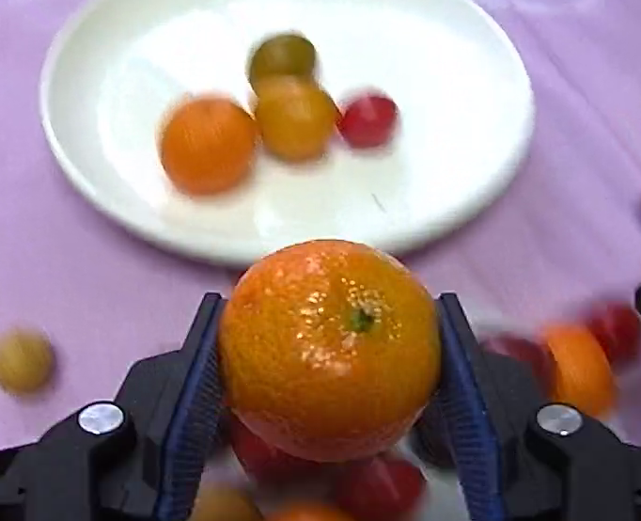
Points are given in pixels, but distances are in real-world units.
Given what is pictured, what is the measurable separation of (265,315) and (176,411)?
0.03 metres

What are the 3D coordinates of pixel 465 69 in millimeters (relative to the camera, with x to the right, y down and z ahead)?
(86, -111, 319)

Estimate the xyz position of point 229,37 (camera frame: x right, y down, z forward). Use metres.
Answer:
(-0.056, -0.134, 0.329)

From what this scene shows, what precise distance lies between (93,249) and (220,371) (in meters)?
0.17

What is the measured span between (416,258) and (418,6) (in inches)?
7.17

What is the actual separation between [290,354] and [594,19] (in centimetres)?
39.6

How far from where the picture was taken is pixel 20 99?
29.7cm

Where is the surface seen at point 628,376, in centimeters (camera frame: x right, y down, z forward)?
(13.6, 5.7, 23.0)

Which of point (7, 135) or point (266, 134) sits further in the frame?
point (7, 135)

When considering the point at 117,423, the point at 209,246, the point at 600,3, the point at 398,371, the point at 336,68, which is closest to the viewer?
the point at 117,423

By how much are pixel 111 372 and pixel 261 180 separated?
0.371 feet

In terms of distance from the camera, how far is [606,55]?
1.151 feet

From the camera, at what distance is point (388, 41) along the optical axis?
0.34 m

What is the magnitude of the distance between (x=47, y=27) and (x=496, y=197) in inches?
11.84

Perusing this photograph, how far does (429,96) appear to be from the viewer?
312 mm

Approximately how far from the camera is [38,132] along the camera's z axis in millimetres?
284

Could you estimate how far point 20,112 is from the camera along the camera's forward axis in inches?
11.47

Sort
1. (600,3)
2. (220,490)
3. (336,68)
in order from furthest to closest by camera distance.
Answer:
(600,3)
(336,68)
(220,490)

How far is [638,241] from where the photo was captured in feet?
0.89

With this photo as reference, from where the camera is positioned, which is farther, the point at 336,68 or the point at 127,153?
the point at 336,68

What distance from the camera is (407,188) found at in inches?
10.68

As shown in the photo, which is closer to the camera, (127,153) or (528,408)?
(528,408)

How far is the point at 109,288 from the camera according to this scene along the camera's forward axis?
240 millimetres
